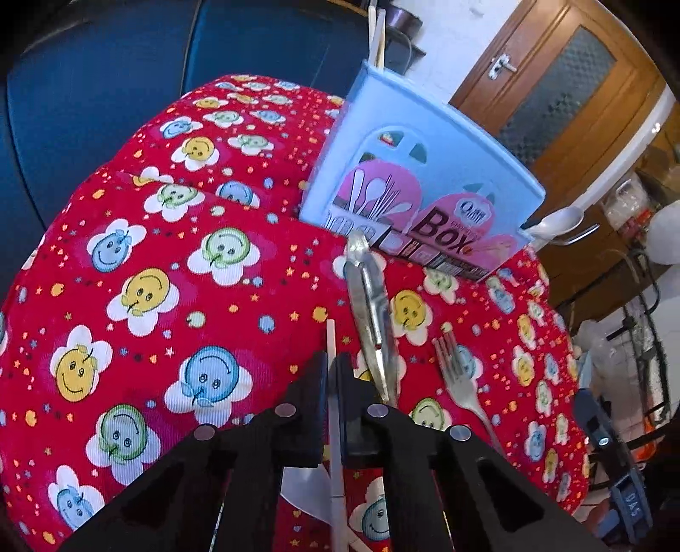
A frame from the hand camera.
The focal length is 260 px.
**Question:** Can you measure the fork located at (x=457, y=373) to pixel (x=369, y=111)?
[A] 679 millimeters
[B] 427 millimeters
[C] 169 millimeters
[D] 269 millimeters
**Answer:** C

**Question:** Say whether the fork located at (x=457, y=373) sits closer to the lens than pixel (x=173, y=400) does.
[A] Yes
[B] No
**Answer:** B

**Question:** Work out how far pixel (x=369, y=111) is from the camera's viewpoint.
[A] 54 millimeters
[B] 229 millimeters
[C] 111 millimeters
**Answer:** C

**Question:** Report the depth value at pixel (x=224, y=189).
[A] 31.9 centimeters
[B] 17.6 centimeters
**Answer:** B

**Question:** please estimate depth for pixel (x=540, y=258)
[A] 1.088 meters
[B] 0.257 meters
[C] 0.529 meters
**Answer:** A

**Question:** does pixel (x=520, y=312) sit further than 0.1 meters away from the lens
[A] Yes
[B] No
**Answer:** A

